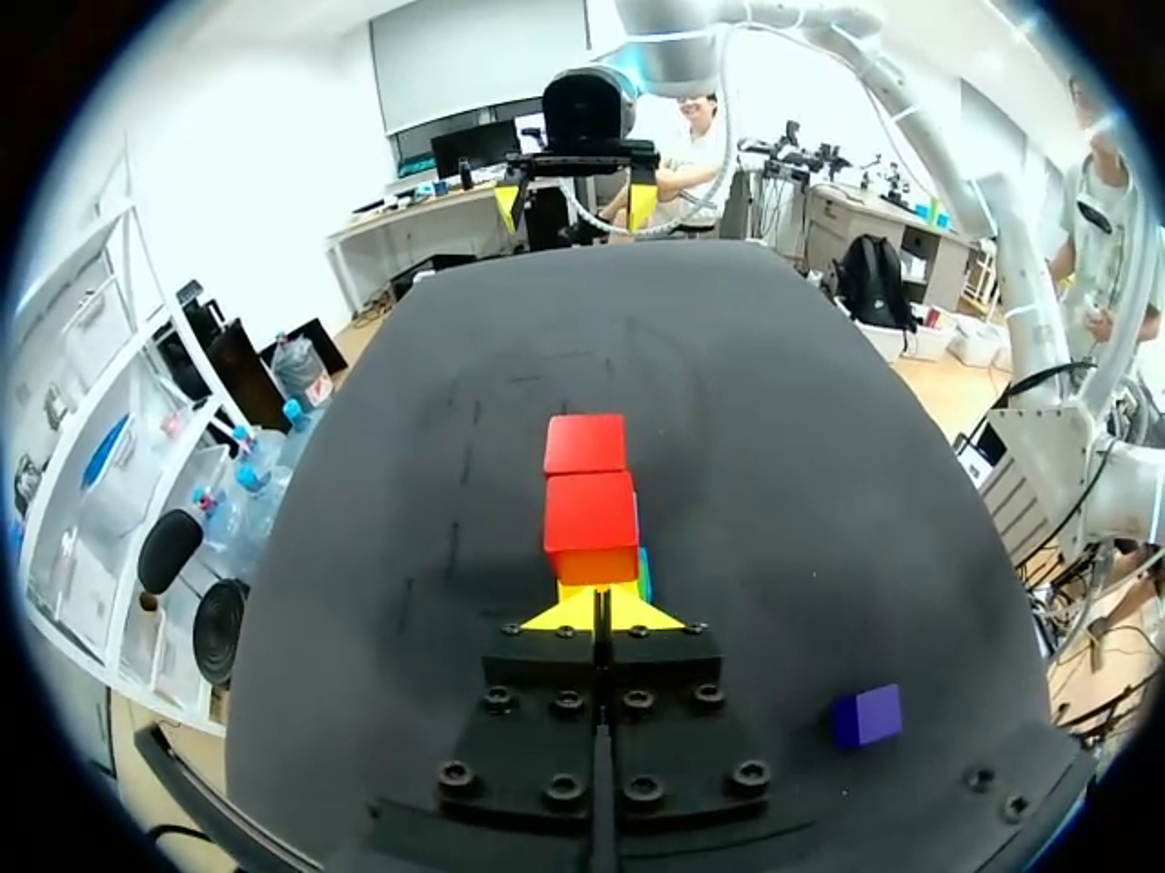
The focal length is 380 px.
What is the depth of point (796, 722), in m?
0.15
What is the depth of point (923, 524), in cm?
22.3
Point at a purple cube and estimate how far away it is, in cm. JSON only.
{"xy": [867, 717], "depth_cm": 12.3}
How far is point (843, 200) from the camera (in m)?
1.28
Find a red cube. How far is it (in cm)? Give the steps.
Location: (592, 528)
Endpoints: (545, 532), (636, 526)
Size in the image = √((636 - 545)² + (532 - 526)²) = 91 px
Physical size ≈ 3.0 cm
Depth = focal length × physical size / size in the image = 380 × 3.0 / 91 = 12.5 cm
